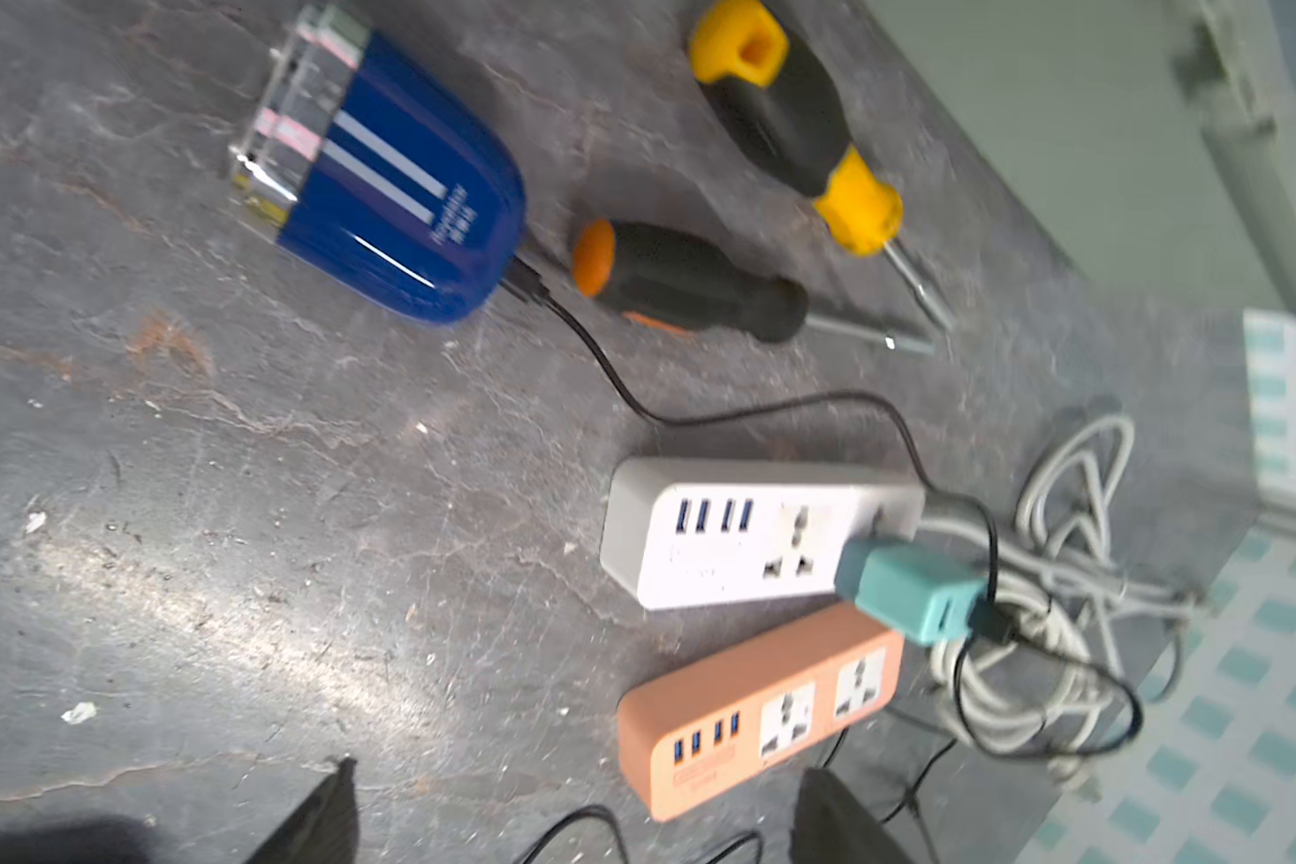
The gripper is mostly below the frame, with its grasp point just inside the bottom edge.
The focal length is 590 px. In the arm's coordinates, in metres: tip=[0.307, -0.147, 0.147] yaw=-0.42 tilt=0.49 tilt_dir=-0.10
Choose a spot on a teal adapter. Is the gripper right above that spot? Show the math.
Teal adapter: at (905, 585)
Going straight down, the gripper lands at: (403, 524)
Error right in the picture ~ 0.186 m
Error up in the picture ~ -0.036 m
Picture right, in the arm's axes = (cos(yaw), sin(yaw)) = (cos(-0.42), sin(-0.42)) = (0.913, -0.408)
Picture up, in the arm's axes = (-sin(yaw), cos(yaw)) = (0.408, 0.913)
Move = error right * picture right + error up * picture up = 0.186 * (0.913, -0.408) + (-0.036) * (0.408, 0.913) = (0.155, -0.109) m
New position = tip + move = (0.307, -0.147) + (0.155, -0.109) = (0.462, -0.256) m
Length of the move = sqrt(0.155**2 + (-0.109)**2) = 0.189 m
Lined up (within 0.02 m)? 0.189 >= 0.02, so no
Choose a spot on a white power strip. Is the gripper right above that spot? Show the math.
White power strip: at (722, 530)
Going straight down, the gripper lands at: (403, 524)
Error right in the picture ~ 0.116 m
Error up in the picture ~ -0.013 m
Picture right, in the arm's axes = (cos(yaw), sin(yaw)) = (cos(-0.42), sin(-0.42)) = (0.913, -0.408)
Picture up, in the arm's axes = (-sin(yaw), cos(yaw)) = (0.408, 0.913)
Move = error right * picture right + error up * picture up = 0.116 * (0.913, -0.408) + (-0.013) * (0.408, 0.913) = (0.101, -0.059) m
New position = tip + move = (0.307, -0.147) + (0.101, -0.059) = (0.408, -0.206) m
Length of the move = sqrt(0.101**2 + (-0.059)**2) = 0.117 m
Lined up (within 0.02 m)? 0.117 >= 0.02, so no
